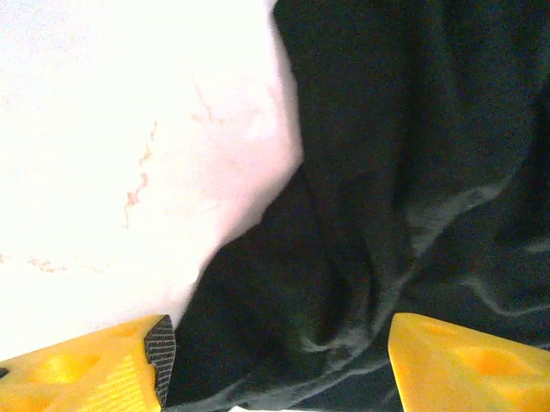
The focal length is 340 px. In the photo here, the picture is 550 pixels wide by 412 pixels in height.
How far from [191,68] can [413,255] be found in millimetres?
144

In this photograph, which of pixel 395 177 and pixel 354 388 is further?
pixel 354 388

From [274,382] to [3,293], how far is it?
150 mm

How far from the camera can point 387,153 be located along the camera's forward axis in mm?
162

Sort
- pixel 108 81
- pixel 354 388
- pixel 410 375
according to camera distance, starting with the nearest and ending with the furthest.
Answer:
1. pixel 410 375
2. pixel 108 81
3. pixel 354 388

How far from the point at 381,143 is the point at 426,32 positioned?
5.1 cm

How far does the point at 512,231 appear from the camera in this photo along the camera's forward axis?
0.637 feet

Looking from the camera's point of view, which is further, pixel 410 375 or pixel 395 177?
pixel 395 177

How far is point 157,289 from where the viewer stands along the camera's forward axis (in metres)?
0.183

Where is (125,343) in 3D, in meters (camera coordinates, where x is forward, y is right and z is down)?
(0.074, -0.033, 0.030)

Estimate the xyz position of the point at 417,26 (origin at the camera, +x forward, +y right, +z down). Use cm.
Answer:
(14.7, 6.2, -7.9)

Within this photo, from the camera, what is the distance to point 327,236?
17.5 centimetres

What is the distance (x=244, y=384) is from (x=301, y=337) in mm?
43

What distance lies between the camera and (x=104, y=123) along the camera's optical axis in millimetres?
153

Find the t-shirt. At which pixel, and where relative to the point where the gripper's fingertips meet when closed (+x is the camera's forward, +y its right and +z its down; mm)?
(412, 172), offset (69, 65, -51)

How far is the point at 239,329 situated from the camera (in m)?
0.187

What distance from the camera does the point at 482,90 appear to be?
15.8 cm

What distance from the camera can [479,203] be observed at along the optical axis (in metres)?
0.185
